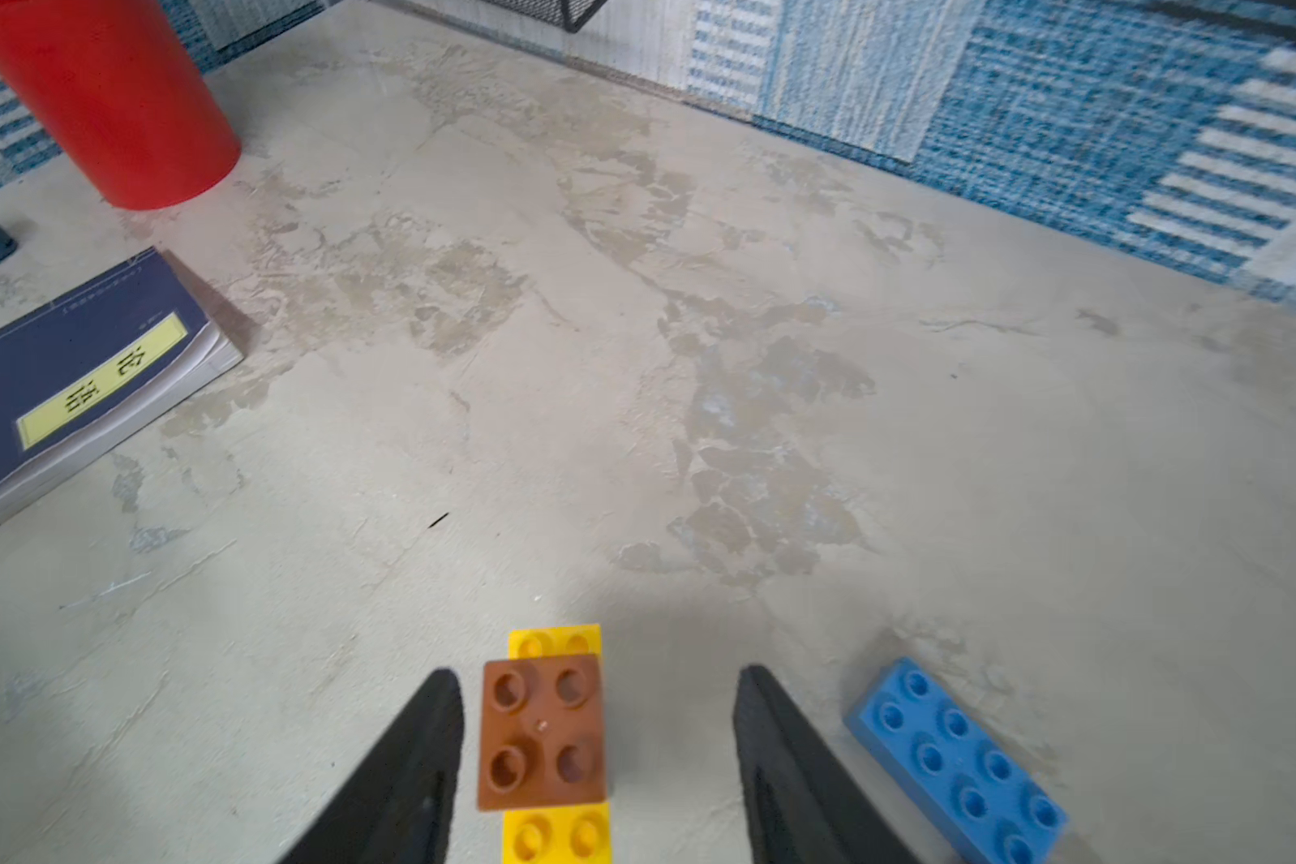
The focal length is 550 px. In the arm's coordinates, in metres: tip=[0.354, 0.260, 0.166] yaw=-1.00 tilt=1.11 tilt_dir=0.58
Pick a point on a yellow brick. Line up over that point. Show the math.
Yellow brick: pixel (555, 846)
Spot straight below the gripper: (605, 751)
Offset right in the picture ~ -0.014 m
Offset up in the picture ~ -0.018 m
Picture right, in the arm's axes = (cos(yaw), sin(yaw)) = (cos(-1.00), sin(-1.00)) = (0.540, -0.841)
Picture up, in the arm's axes = (-sin(yaw), cos(yaw)) = (0.841, 0.540)
Move = offset right * picture right + offset up * picture up = -0.014 * (0.540, -0.841) + (-0.018) * (0.841, 0.540) = (-0.023, 0.002) m
New position = tip + move = (0.354, 0.260) + (-0.023, 0.002) = (0.331, 0.262) m
Length of the move = sqrt((-0.023)**2 + 0.002**2) = 0.023 m
Already lined up (within 0.02 m)? 0.023 >= 0.02, so no
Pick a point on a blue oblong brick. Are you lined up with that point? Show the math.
Blue oblong brick: pixel (959, 771)
Spot straight below the gripper: (605, 751)
Offset right in the picture ~ 0.127 m
Offset up in the picture ~ 0.003 m
Picture right, in the arm's axes = (cos(yaw), sin(yaw)) = (cos(-1.00), sin(-1.00)) = (0.540, -0.841)
Picture up, in the arm's axes = (-sin(yaw), cos(yaw)) = (0.841, 0.540)
Move = offset right * picture right + offset up * picture up = 0.127 * (0.540, -0.841) + 0.003 * (0.841, 0.540) = (0.071, -0.105) m
New position = tip + move = (0.354, 0.260) + (0.071, -0.105) = (0.425, 0.155) m
Length of the move = sqrt(0.071**2 + (-0.105)**2) = 0.127 m
Lined up (within 0.02 m)? 0.127 >= 0.02, so no
